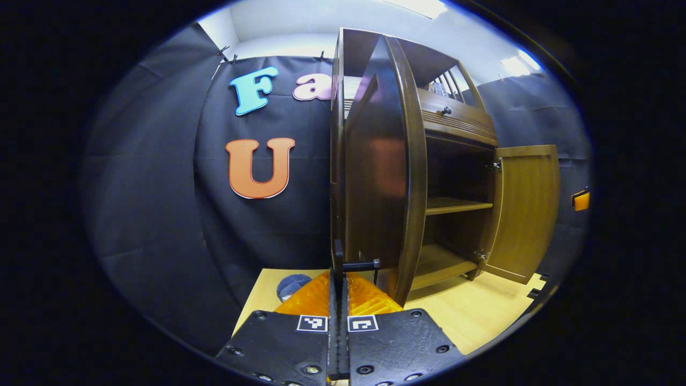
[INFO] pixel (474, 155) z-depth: 0.49 m
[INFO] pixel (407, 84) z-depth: 0.09 m
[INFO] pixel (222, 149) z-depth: 0.60 m
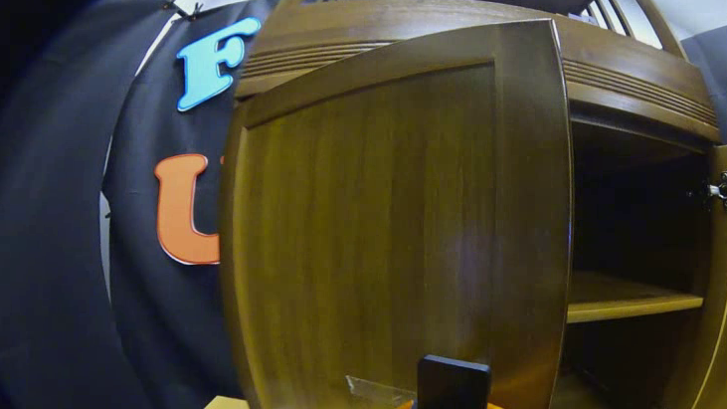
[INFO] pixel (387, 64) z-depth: 0.17 m
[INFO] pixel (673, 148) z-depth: 0.23 m
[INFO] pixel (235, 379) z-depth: 0.65 m
